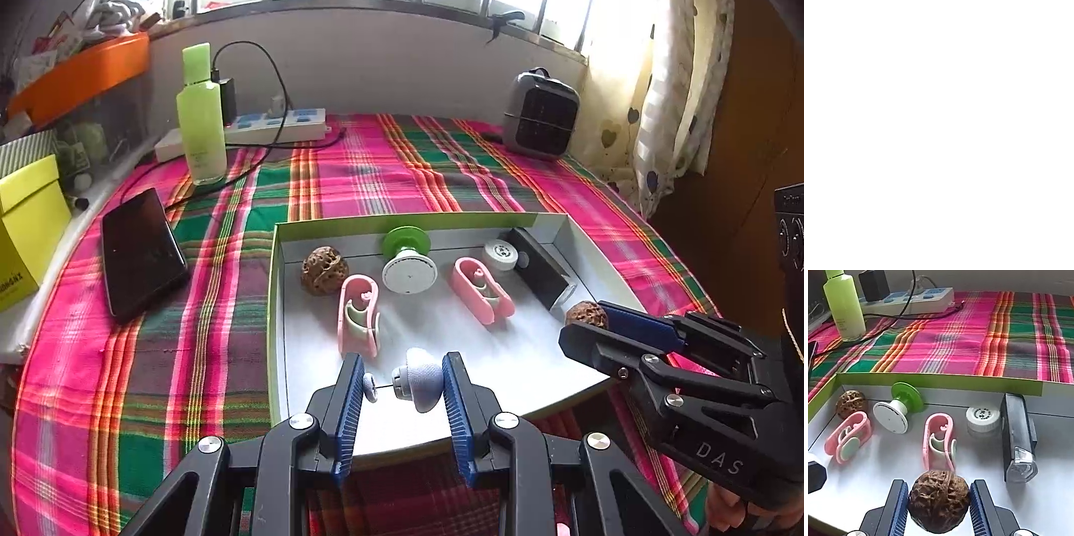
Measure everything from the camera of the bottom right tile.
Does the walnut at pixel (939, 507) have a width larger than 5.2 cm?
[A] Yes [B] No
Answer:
B
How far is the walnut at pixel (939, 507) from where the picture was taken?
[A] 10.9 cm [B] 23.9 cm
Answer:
A
